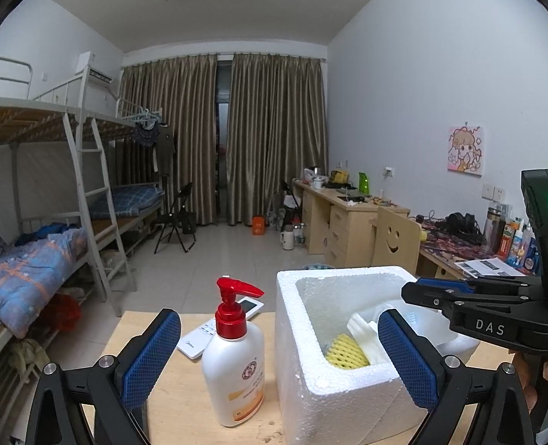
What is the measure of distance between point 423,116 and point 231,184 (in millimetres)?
2705

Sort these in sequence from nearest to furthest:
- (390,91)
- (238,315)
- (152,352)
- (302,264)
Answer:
(152,352), (238,315), (390,91), (302,264)

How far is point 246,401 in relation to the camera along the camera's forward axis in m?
0.199

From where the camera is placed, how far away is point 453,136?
44.52 inches

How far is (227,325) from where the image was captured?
0.588ft

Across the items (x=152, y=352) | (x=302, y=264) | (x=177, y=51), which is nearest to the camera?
(x=152, y=352)

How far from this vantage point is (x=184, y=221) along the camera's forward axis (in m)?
2.980

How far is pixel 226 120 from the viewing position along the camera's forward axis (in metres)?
3.385

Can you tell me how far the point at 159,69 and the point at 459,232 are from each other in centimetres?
414.4

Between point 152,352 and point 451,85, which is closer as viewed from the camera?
point 152,352

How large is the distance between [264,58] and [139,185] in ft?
8.783

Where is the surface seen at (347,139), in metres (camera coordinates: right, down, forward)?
(0.927, -1.079, 2.792)

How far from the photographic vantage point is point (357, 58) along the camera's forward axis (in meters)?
2.260

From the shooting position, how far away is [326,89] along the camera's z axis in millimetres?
3325

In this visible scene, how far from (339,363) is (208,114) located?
11.779 ft

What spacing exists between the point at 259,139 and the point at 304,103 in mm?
918

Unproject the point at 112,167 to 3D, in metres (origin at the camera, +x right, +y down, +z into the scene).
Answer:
(-2.515, -0.905, 2.995)

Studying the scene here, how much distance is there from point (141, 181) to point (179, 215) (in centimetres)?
112.8

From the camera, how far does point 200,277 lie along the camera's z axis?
2027 millimetres

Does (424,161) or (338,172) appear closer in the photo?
(424,161)

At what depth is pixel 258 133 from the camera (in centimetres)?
330.5

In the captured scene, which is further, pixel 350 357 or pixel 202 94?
pixel 202 94

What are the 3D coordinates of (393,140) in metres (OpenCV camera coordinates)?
(1.055, -0.749, 1.838)
